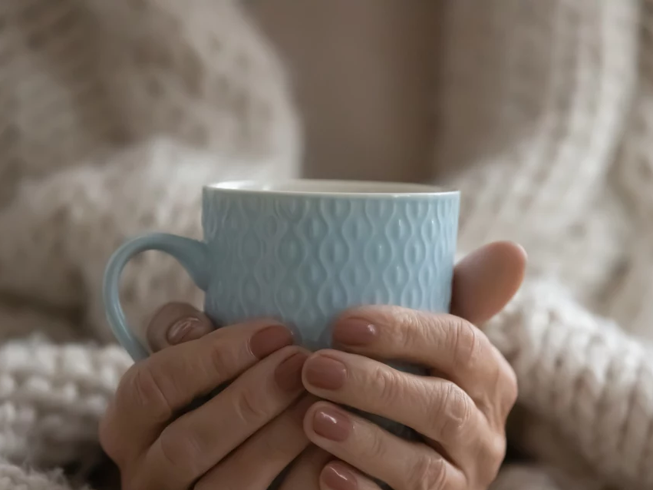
Prompt: Tell me how wide the mug handle at <129, 252> is. Report lengths in centimeters.
Response: 3.5

Prompt: Size comparison between the mug rim at <331, 187> and the light blue mug at <307, 253>, please. Which is bigger?
Response: light blue mug

Prompt: Which one's nearer, the light blue mug at <307, 253> or the mug rim at <331, 187>?
Response: light blue mug

